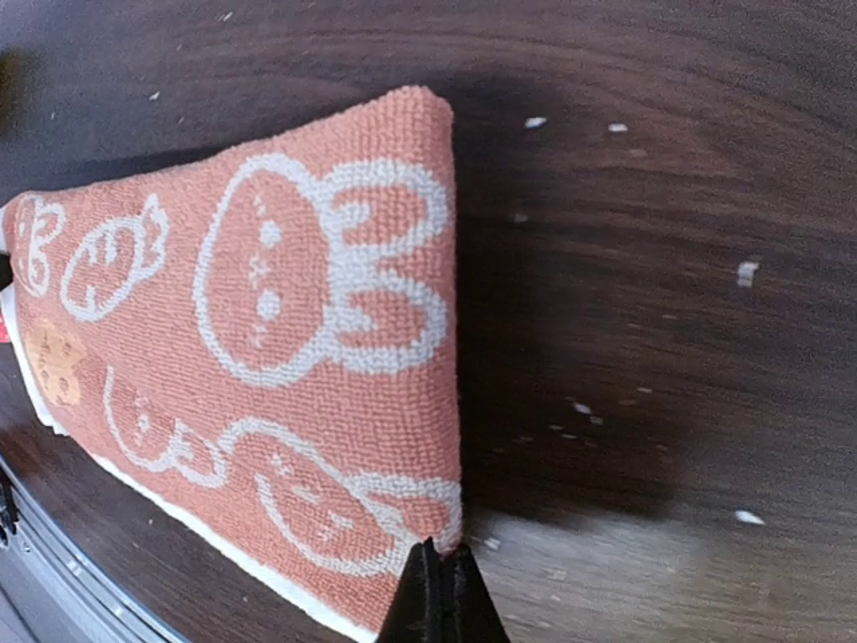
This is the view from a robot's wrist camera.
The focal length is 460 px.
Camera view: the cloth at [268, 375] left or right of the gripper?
left
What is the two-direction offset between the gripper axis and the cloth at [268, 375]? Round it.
left by 5 centimeters and up by 3 centimeters
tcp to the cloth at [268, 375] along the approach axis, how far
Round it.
4 centimeters
